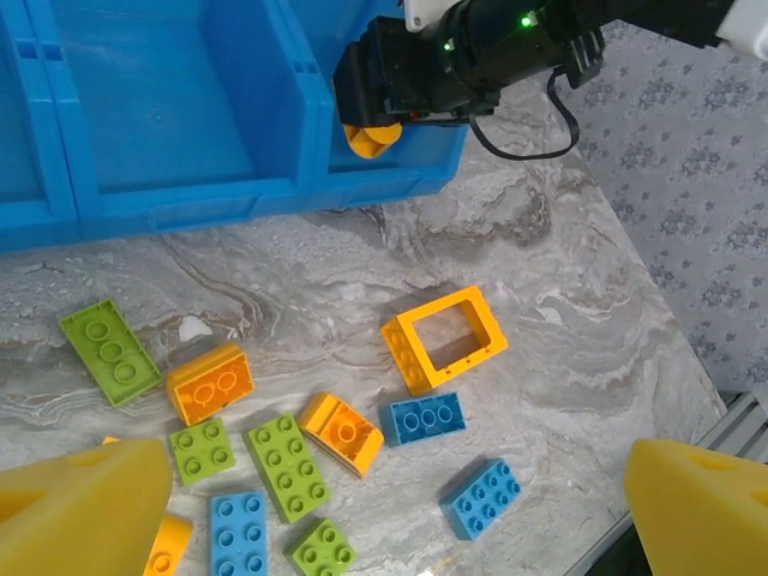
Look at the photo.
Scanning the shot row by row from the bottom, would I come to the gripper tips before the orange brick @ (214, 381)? Yes.
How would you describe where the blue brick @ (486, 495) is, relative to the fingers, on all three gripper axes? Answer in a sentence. Head 7.2 centimeters to the right, 23.0 centimeters down and 19.2 centimeters forward.
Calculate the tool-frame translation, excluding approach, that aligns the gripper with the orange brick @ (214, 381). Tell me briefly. Move 11.4 centimeters to the left and 10.9 centimeters down.
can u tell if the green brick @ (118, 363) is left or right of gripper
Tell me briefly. I'd say left.
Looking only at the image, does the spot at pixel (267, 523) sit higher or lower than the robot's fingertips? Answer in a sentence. In the image, the spot at pixel (267, 523) appears lower than the robot's fingertips.
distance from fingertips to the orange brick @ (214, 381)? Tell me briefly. It's 23.4 centimeters.
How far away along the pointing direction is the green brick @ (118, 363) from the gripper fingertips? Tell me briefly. Close to 17.3 centimeters.
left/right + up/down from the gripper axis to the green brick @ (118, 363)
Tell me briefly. Shift 17.3 centimeters to the left and 9.6 centimeters down.
